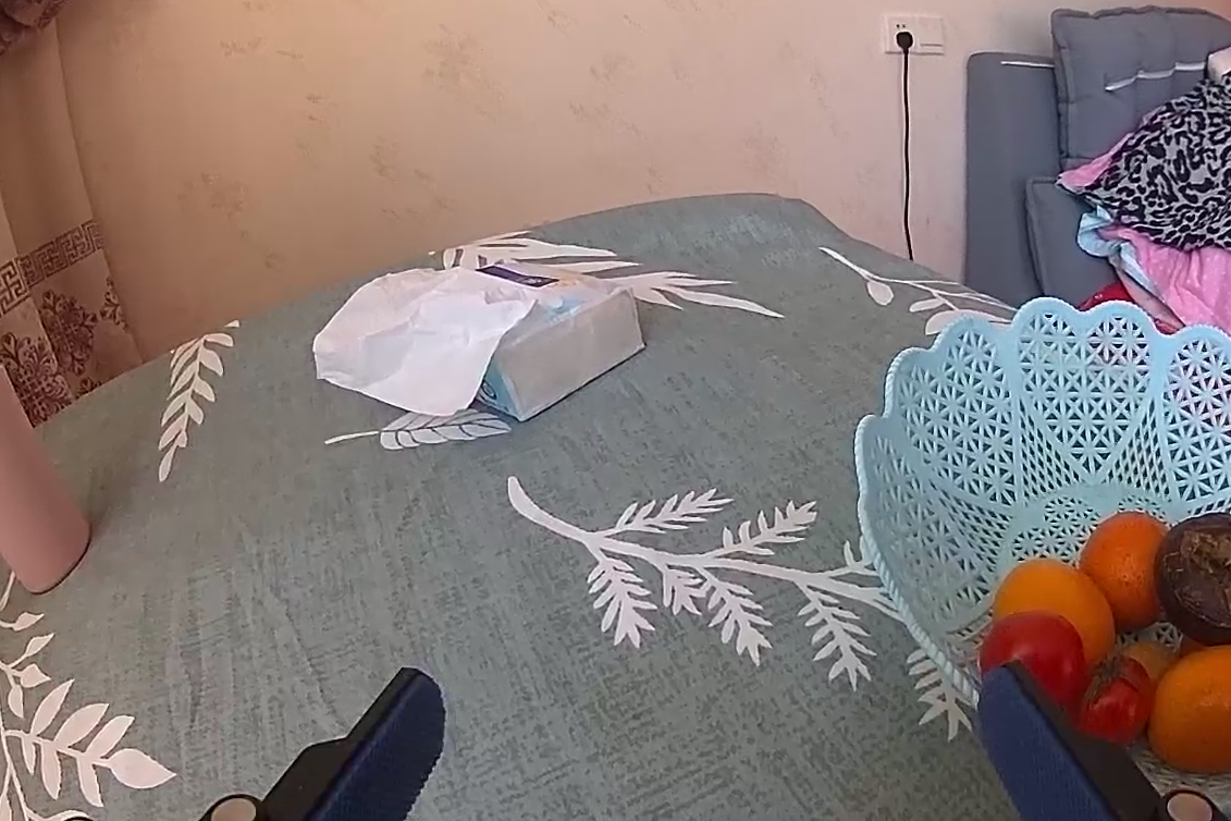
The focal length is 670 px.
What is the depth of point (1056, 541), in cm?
22.8
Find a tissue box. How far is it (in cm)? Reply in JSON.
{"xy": [581, 329], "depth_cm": 33.3}
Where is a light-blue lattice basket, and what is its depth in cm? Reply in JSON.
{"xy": [1034, 427], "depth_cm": 25.5}
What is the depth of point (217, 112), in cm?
67.9
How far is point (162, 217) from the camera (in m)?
0.708
